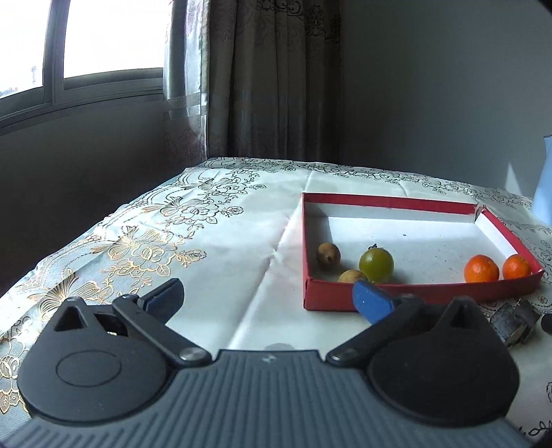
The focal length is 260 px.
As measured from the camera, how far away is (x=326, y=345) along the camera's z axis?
0.173 m

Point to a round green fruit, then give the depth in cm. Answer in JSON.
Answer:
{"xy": [376, 265], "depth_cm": 21.7}

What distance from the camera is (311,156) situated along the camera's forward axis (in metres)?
1.207

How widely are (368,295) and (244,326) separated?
110mm

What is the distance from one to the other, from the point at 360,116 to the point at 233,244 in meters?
1.162

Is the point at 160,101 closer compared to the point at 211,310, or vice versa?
the point at 211,310

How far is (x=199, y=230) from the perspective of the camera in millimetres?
329

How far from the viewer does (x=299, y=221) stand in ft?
1.163

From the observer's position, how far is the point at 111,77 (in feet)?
1.904

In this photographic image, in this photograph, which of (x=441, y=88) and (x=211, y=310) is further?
(x=441, y=88)

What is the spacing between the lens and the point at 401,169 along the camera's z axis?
1.143 m

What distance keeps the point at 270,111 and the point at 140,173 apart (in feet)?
1.582

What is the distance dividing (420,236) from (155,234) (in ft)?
1.162

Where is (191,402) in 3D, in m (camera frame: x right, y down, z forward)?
(-0.016, 0.039, 0.043)

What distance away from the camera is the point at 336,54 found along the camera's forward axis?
1.102m

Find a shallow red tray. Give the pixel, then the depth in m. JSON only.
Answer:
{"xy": [386, 200], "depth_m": 0.346}

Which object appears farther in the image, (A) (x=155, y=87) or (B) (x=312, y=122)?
(B) (x=312, y=122)

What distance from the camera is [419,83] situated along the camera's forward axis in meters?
0.941

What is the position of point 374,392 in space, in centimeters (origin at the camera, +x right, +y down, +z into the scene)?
(2.4, 3.9, 4.5)
